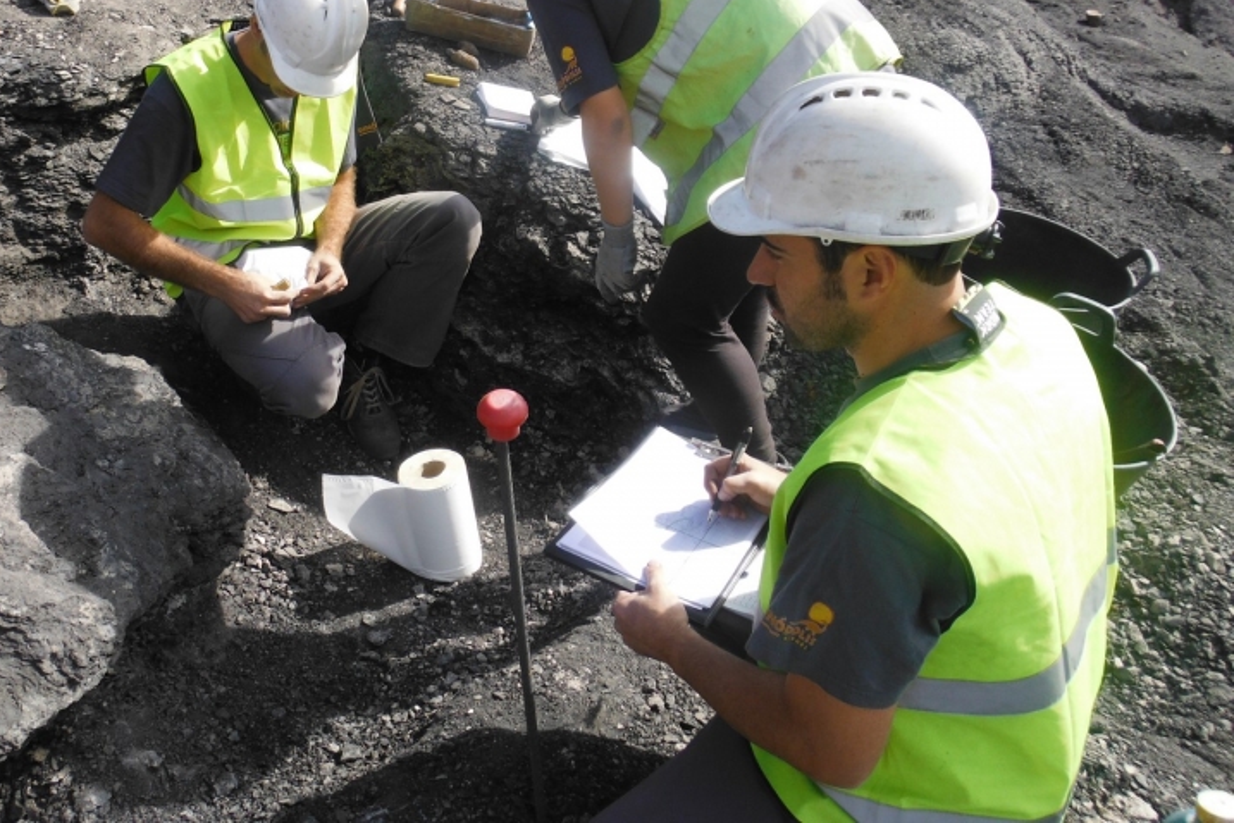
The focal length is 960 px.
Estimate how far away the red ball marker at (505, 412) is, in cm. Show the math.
Edges: (502, 388), (502, 443)
True span parallel to the image plane: about 10.1 cm
Span in the image = 443 - 388 = 55 px
Distance from the camera = focal length * true span / span in the image = 960 * 10.1 / 55 = 176.3 cm
